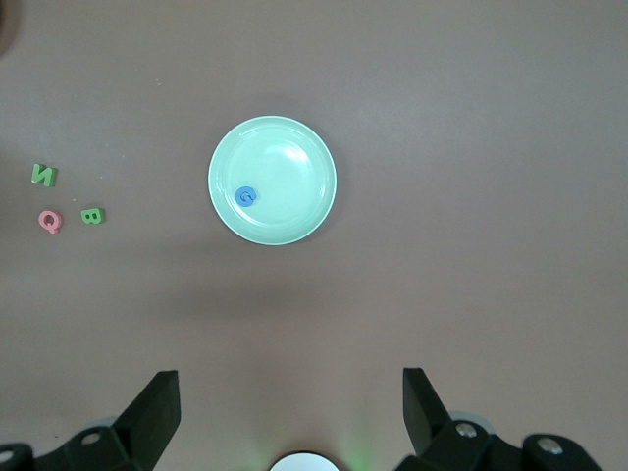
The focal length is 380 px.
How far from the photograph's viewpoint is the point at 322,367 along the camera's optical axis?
0.662 m

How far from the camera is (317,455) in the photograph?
0.685 m

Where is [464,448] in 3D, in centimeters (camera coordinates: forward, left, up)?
(9.6, -3.8, -5.4)

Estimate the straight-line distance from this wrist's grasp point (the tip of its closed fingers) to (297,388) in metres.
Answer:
0.547

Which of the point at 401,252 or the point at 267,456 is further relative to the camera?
the point at 267,456

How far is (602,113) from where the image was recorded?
1.909 ft

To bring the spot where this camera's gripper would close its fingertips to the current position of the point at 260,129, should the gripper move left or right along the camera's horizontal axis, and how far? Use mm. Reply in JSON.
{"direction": "left", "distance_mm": 75}

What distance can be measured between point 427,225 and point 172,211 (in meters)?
0.417

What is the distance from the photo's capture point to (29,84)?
0.592m

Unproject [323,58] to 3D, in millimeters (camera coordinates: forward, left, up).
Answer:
(577, -11, 273)

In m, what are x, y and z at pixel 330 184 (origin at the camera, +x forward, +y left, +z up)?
(0.591, -0.022, 0.081)

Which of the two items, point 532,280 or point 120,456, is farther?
point 532,280

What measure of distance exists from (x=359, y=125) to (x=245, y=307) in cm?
35.3

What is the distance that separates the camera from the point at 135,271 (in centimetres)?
64.0

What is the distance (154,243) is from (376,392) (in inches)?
18.08

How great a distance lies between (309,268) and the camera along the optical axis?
632mm

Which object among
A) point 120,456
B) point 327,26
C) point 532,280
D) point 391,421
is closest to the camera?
point 120,456

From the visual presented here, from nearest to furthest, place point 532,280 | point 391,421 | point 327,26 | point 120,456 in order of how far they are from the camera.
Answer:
point 120,456, point 327,26, point 532,280, point 391,421

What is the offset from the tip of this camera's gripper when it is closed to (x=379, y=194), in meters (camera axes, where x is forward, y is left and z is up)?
(0.446, -0.112, 0.128)

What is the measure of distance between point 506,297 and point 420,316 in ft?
0.483

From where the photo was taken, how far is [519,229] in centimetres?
61.4

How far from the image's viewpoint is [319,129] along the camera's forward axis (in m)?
0.595

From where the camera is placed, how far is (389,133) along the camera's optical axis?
594mm

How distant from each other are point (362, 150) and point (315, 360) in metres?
0.364

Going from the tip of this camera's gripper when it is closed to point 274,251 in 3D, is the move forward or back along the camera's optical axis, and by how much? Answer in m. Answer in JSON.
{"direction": "forward", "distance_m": 0.465}

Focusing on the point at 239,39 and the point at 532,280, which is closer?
the point at 239,39

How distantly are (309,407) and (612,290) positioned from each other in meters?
0.553
